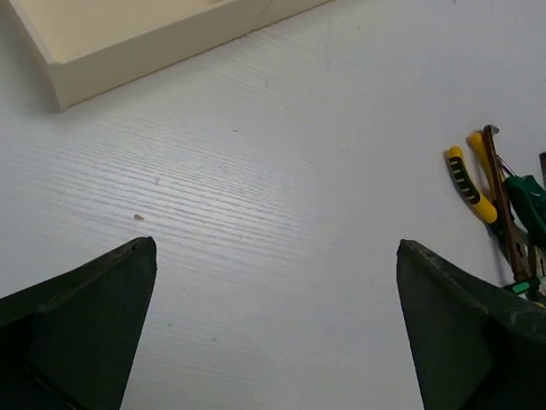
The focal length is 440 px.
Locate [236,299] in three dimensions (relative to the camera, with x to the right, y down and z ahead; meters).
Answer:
(-0.027, 0.071, 0.333)

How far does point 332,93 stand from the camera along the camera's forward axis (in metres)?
0.393

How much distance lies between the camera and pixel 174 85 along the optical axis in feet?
1.120

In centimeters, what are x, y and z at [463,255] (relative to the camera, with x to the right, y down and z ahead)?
(18.5, 4.9, 41.8)

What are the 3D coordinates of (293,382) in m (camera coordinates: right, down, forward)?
(0.016, 0.137, 0.338)

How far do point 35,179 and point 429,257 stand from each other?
271mm

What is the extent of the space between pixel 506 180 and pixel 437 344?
1.224ft

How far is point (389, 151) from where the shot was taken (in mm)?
406

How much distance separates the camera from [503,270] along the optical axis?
1.418 ft

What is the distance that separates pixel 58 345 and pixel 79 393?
0.054 feet

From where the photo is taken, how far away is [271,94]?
1.217 feet

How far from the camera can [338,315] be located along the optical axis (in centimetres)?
36.1

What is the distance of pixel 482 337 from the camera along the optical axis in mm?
80

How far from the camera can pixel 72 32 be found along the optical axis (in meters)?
0.319

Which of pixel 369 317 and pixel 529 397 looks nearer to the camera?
pixel 529 397

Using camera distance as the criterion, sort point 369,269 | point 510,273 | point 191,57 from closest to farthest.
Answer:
point 191,57 < point 369,269 < point 510,273

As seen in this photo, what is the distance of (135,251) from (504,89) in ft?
1.564

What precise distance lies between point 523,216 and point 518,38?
22.6 cm

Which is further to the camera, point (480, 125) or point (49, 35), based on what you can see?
point (480, 125)

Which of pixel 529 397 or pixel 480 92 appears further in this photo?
pixel 480 92

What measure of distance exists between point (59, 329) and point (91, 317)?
0.044ft

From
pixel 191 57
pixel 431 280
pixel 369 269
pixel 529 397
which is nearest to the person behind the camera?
pixel 529 397

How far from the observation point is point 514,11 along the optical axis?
0.505m
